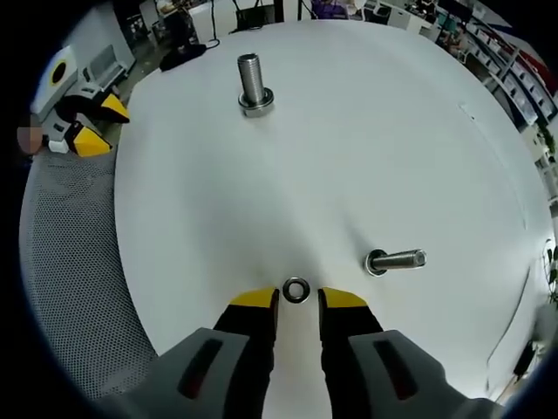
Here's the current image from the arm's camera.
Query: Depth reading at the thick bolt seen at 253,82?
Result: About 139 mm
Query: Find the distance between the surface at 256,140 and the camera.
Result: About 166 mm
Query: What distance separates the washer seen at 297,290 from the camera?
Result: About 125 mm
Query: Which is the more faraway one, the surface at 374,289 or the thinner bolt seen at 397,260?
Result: The surface at 374,289
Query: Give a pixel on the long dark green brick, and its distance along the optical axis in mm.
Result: I can't spot any long dark green brick.
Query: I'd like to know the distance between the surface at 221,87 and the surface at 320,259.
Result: About 244 mm
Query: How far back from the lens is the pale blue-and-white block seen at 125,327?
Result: I can't spot any pale blue-and-white block.
